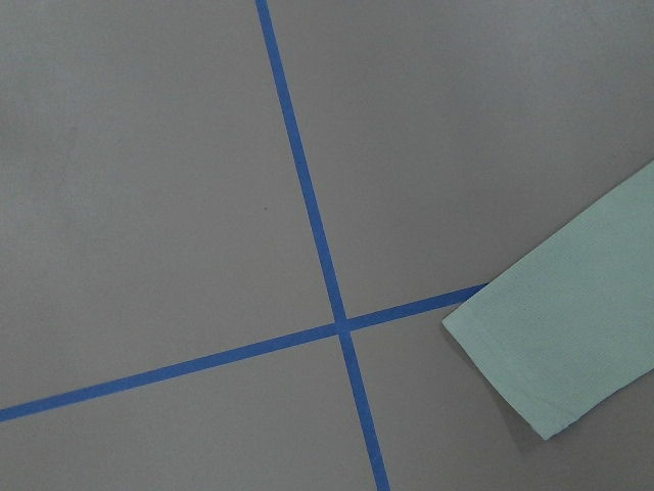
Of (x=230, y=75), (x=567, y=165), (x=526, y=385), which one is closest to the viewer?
(x=526, y=385)

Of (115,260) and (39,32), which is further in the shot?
(39,32)

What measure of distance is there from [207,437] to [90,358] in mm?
120

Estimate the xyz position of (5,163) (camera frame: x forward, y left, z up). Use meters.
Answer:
(0.428, 0.291, 0.077)

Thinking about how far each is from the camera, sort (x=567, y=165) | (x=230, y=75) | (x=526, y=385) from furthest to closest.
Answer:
(x=230, y=75) > (x=567, y=165) > (x=526, y=385)

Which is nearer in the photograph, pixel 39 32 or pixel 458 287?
pixel 458 287

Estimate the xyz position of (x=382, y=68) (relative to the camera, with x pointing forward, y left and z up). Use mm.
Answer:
(421, -49, 159)

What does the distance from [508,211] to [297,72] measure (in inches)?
8.65

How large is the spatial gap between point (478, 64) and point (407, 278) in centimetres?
19.8

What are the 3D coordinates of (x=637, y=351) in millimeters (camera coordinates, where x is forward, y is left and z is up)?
(375, -245, -82)

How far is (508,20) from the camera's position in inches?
16.54

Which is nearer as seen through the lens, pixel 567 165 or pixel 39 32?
pixel 567 165

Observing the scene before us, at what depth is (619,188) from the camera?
15.46 inches

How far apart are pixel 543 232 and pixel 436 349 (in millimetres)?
131

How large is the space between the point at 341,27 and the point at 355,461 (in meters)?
0.372

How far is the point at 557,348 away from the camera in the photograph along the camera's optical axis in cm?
37.9

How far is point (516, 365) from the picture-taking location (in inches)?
14.89

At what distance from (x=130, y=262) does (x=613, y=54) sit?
45.5 cm

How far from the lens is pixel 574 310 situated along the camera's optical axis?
38.2cm

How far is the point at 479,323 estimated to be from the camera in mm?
383

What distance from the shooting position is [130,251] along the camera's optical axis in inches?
16.16

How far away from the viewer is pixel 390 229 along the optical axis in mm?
401

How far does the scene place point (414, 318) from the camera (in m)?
0.389
